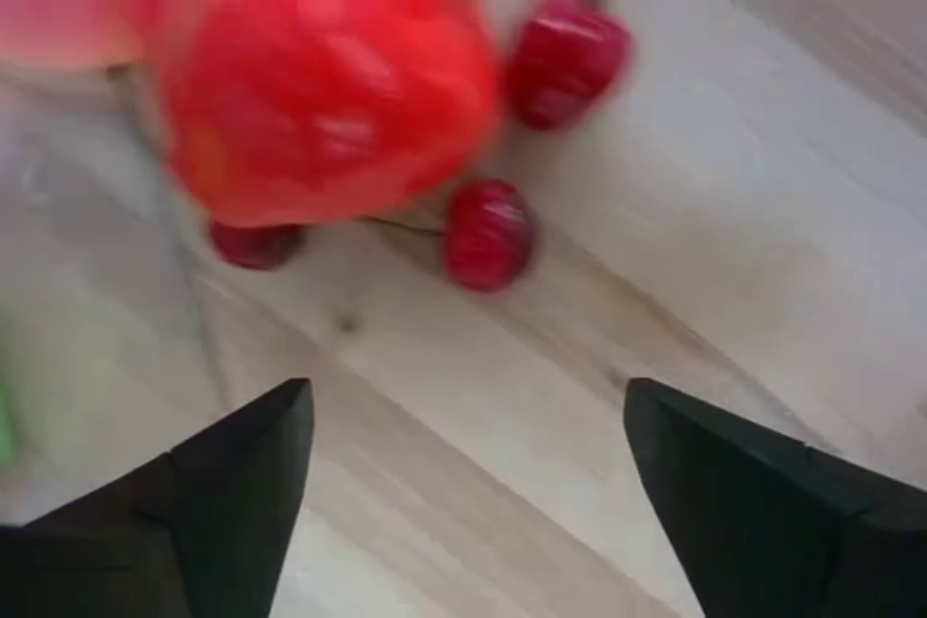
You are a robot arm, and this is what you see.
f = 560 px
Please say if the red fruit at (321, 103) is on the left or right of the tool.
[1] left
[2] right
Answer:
[1] left
